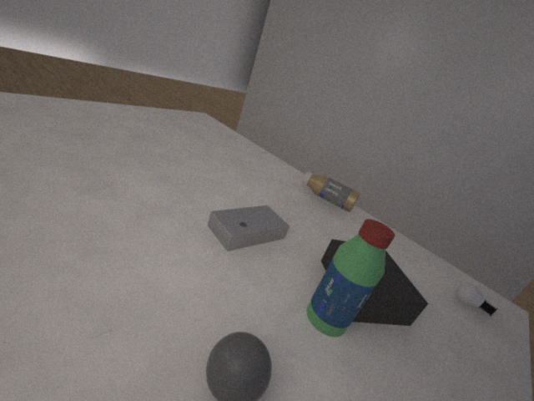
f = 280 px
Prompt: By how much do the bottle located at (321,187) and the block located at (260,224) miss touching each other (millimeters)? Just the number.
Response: 184

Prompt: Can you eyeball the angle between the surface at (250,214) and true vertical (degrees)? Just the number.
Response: 90

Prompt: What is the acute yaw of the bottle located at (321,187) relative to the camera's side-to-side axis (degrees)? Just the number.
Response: 31

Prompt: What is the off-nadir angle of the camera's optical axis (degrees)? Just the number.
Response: 64

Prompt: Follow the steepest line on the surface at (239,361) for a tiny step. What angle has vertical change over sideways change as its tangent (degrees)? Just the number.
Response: 25

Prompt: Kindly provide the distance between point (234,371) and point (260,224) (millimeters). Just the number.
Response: 228

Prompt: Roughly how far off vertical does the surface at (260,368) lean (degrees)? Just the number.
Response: 53

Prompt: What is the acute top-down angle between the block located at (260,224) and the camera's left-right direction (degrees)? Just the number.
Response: 38

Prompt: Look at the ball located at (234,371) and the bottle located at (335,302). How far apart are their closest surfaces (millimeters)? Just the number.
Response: 87

